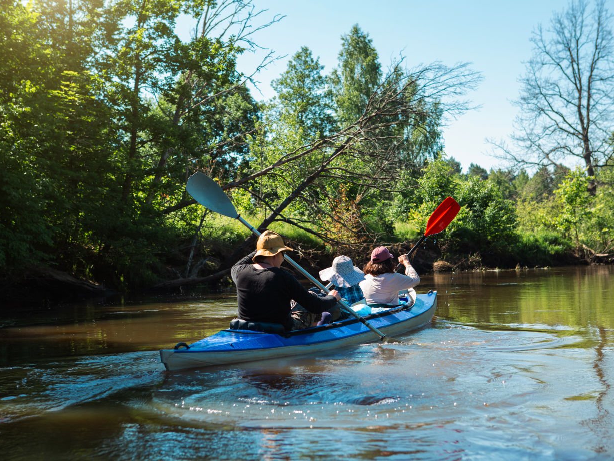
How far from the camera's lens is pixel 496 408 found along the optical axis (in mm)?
3274

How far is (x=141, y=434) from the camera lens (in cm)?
294

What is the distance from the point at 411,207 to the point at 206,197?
1798 cm

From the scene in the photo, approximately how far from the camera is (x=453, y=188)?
2395 centimetres

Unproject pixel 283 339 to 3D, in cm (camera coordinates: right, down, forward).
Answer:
(-23, 107, 499)

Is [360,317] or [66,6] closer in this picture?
[360,317]

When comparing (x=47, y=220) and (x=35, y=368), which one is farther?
(x=47, y=220)

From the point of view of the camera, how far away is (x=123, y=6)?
1322 centimetres

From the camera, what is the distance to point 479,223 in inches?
903

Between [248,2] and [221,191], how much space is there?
35.6ft

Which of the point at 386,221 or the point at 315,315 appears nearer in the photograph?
the point at 315,315

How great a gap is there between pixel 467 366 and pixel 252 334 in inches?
77.4

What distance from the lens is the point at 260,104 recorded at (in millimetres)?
18708

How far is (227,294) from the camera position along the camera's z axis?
13.1 meters

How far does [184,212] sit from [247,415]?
39.8ft

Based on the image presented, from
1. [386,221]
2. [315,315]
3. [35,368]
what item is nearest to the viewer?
[35,368]

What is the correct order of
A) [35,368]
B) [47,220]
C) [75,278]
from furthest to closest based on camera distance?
[75,278] > [47,220] > [35,368]

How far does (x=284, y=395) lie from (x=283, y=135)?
59.4 ft

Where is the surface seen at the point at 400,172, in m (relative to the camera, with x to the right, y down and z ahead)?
(2.38, -1.49, 13.09)

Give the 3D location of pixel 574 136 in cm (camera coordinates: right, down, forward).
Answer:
(1371, -484, 2628)

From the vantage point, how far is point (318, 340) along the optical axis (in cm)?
526

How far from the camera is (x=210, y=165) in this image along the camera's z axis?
17.7 meters

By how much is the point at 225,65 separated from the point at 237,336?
11717 mm
